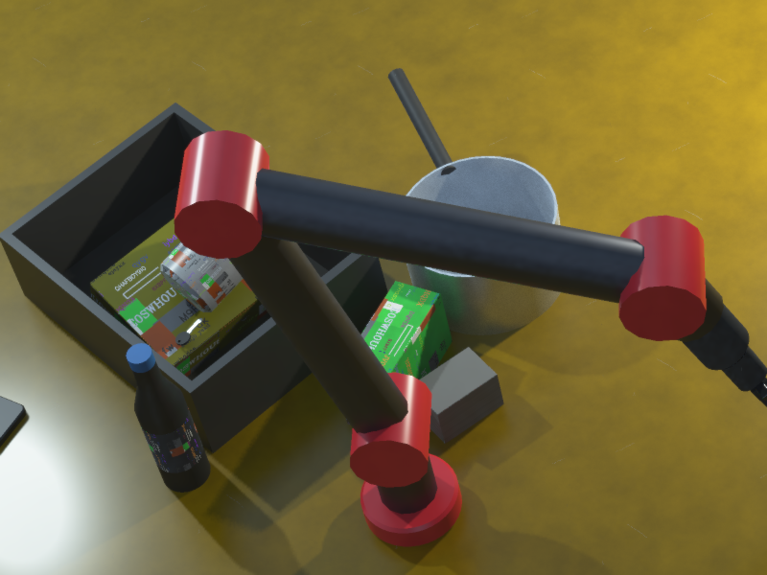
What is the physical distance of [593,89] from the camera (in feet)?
10.72

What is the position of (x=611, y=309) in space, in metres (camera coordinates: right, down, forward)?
(0.281, 0.027, 3.015)

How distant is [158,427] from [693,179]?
779 millimetres

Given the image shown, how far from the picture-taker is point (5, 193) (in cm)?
334.1

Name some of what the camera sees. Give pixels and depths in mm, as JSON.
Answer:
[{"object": "block", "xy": [461, 394], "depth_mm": 2894}]

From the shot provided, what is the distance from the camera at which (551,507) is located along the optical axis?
9.303 feet

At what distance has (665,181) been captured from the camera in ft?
10.29

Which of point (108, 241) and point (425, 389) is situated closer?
point (425, 389)

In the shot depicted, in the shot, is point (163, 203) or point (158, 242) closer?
point (158, 242)

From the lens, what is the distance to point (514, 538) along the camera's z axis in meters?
2.82

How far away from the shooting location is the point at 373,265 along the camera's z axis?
3.01m

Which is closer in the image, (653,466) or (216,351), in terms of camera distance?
(653,466)

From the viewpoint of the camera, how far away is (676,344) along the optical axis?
9.712 feet

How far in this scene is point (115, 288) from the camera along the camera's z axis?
9.967 feet

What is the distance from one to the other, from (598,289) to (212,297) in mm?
643

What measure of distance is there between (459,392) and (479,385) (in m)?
0.03

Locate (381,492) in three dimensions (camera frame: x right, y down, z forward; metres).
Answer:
(-0.003, 0.236, 2.816)

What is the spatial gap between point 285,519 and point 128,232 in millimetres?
544
